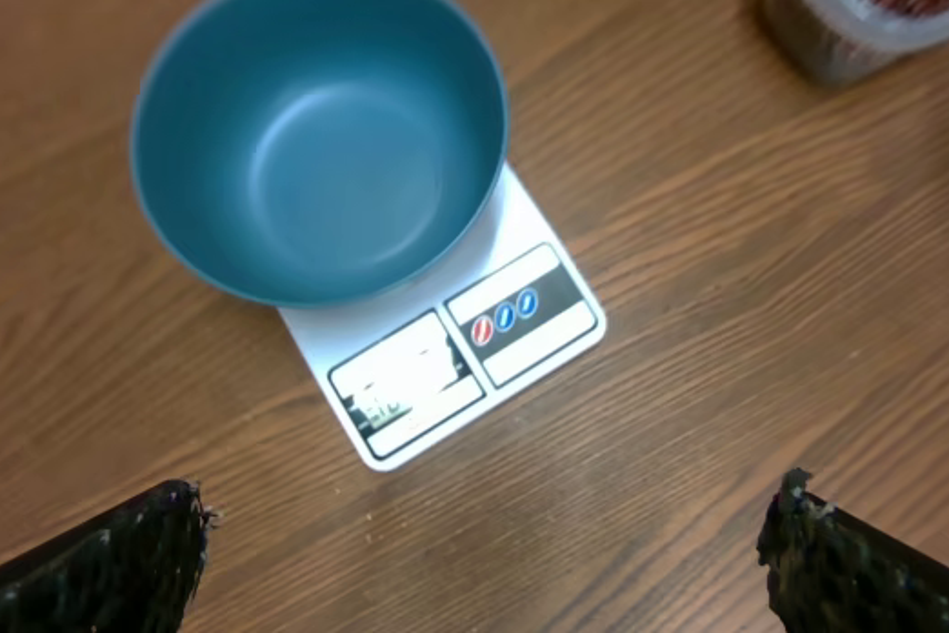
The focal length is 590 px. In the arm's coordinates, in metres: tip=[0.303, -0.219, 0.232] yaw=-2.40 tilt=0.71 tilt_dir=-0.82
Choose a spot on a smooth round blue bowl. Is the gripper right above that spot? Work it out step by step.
Smooth round blue bowl: pixel (317, 148)
Spot straight below the gripper: (491, 478)
Error right in the picture ≈ -0.098 m
Error up in the picture ≈ 0.177 m
Picture right, in the arm's axes = (cos(yaw), sin(yaw)) = (cos(-2.40), sin(-2.40)) = (-0.737, -0.675)
Picture up, in the arm's axes = (-sin(yaw), cos(yaw)) = (0.675, -0.737)
Move = error right × picture right + error up × picture up = -0.098 × (-0.737, -0.675) + 0.177 × (0.675, -0.737) = (0.192, -0.064) m
Goal = tip + move = (0.303, -0.219) + (0.192, -0.064) = (0.495, -0.283) m
Length of the move = √(0.192² + (-0.064)²) = 0.202 m
Lined up (within 0.02 m)? 0.202 ≥ 0.02, so no
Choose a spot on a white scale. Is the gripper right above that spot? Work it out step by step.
White scale: pixel (422, 353)
Spot straight below the gripper: (491, 478)
Error right in the picture ≈ -0.037 m
Error up in the picture ≈ 0.065 m
Picture right, in the arm's axes = (cos(yaw), sin(yaw)) = (cos(-2.40), sin(-2.40)) = (-0.737, -0.675)
Picture up, in the arm's axes = (-sin(yaw), cos(yaw)) = (0.675, -0.737)
Move = error right × picture right + error up × picture up = -0.037 × (-0.737, -0.675) + 0.065 × (0.675, -0.737) = (0.071, -0.023) m
Goal = tip + move = (0.303, -0.219) + (0.071, -0.023) = (0.374, -0.242) m
Length of the move = √(0.071² + (-0.023)²) = 0.075 m
Lined up (within 0.02 m)? 0.075 ≥ 0.02, so no
